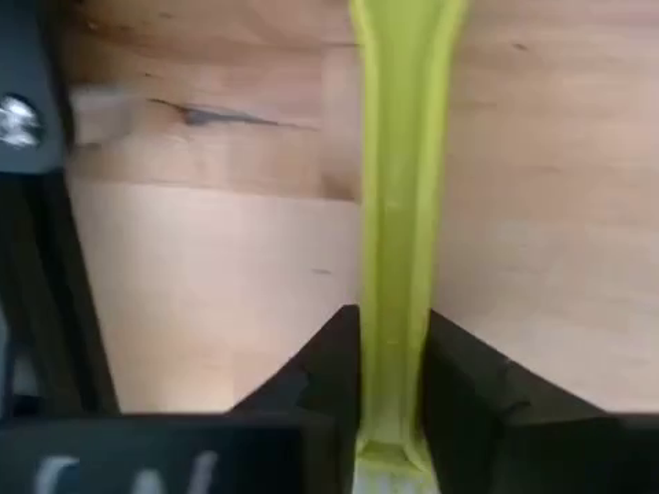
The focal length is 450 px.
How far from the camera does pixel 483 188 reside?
0.096 m

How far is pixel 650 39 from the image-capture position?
0.078 meters

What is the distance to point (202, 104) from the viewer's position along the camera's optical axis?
10.3 cm

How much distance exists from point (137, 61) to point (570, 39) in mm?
91

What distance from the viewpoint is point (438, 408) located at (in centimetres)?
8.2

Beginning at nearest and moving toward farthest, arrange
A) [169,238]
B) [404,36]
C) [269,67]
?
[404,36], [269,67], [169,238]

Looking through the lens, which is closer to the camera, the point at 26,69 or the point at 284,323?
the point at 26,69

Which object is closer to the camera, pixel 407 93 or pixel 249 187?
pixel 407 93

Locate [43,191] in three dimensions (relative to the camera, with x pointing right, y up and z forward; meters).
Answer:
(-0.071, 0.014, 0.113)

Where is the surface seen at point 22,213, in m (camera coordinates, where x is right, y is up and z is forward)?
(-0.074, 0.008, 0.109)

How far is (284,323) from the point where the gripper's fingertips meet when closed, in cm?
3.0

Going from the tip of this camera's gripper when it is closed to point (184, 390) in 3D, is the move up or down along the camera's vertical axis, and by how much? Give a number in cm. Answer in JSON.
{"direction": "down", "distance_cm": 2.5}

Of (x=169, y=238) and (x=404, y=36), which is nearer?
(x=404, y=36)

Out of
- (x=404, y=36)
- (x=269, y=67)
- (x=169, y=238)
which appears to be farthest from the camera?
(x=169, y=238)

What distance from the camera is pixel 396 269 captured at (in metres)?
0.084

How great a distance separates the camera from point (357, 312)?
99 mm

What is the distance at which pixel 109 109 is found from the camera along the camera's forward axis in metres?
0.102

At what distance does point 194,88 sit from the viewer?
102mm

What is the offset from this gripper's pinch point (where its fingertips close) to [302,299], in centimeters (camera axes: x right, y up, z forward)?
(-2.1, 0.6, 0.9)

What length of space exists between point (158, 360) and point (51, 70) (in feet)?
0.288

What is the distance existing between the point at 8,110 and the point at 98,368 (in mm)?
84

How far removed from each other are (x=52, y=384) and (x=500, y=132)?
13.5cm

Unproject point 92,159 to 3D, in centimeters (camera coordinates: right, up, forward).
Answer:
(-6.0, 2.2, 11.5)

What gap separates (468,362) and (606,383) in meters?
0.059

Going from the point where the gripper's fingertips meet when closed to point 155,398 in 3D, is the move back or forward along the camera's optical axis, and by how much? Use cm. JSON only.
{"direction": "forward", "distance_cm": 3.7}

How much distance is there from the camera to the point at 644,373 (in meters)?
0.104

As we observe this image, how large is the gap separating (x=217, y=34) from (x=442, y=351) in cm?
8.0
